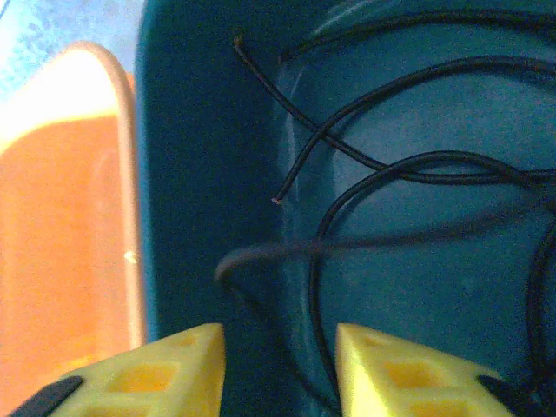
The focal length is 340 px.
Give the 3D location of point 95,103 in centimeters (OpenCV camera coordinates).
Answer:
(-9.9, -5.9, 18.3)

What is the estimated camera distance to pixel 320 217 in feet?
0.47

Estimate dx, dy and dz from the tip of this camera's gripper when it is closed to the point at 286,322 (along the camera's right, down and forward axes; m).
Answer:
(0.003, 0.012, 0.052)

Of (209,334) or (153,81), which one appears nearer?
(209,334)

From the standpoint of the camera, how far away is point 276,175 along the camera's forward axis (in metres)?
0.15

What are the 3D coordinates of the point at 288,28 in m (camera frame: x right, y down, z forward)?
(0.004, -0.073, 0.134)

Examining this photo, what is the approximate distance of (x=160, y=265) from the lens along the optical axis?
107mm

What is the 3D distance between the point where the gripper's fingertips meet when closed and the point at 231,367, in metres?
0.04

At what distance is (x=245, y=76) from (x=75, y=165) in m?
0.16

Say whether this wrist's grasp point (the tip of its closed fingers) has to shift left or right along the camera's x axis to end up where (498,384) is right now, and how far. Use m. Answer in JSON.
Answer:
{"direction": "right", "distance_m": 0.039}

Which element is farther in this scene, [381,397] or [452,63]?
[452,63]

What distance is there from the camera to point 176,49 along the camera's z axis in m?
0.12

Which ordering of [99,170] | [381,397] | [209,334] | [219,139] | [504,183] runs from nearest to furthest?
1. [381,397]
2. [209,334]
3. [504,183]
4. [219,139]
5. [99,170]

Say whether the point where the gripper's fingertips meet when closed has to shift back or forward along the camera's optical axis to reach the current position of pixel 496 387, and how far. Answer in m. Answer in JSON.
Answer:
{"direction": "back", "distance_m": 0.033}

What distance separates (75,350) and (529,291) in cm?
26.0

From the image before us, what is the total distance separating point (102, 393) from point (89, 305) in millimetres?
213

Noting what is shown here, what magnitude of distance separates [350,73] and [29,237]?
0.22 meters

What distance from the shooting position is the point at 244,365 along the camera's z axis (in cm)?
12.8

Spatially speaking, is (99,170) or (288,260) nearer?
(288,260)

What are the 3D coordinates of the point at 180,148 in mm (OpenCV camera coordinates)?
(-33, -21, 116)

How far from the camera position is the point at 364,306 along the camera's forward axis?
0.13m

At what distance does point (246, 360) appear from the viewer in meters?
0.13

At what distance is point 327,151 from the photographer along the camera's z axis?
0.458ft

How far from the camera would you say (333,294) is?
139 mm

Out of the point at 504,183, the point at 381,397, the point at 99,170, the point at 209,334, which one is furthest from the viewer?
the point at 99,170

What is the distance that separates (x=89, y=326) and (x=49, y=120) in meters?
0.14

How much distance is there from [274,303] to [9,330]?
179 millimetres
